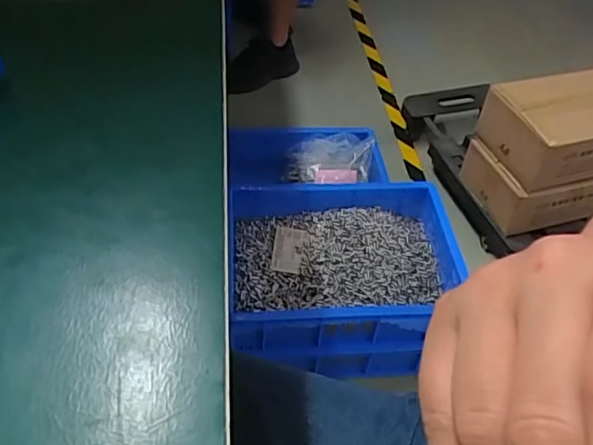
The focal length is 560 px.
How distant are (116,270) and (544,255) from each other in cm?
17.4

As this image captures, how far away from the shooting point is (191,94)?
319 mm

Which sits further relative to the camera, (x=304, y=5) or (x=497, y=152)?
(x=304, y=5)

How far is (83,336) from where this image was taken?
0.221 metres

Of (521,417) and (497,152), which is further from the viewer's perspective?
(497,152)

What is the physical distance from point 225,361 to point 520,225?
104.5 centimetres

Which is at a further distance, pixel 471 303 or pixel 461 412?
pixel 471 303

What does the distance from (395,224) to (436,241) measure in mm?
80

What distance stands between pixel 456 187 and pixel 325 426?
97.2 centimetres

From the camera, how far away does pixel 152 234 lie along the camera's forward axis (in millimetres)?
256

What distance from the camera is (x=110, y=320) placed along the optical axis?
0.739ft

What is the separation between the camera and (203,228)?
260 mm

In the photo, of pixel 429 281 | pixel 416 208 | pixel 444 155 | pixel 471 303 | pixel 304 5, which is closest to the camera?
pixel 471 303

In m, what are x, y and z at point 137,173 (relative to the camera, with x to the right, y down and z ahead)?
(-0.080, -0.024, 0.280)

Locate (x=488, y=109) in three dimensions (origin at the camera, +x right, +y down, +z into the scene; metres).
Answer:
(0.366, -0.215, 1.072)

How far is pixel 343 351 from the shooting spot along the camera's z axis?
93.7 cm

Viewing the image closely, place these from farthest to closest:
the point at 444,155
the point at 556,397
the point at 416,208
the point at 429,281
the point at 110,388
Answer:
the point at 444,155, the point at 416,208, the point at 429,281, the point at 110,388, the point at 556,397

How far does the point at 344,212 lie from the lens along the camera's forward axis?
1.053 metres

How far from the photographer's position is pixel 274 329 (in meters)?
0.879

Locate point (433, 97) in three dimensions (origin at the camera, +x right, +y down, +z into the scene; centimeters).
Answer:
(35.9, -32.8, 147.1)

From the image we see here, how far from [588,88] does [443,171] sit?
363 millimetres

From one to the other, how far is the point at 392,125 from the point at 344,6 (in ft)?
1.516

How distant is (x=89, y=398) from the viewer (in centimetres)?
20.5
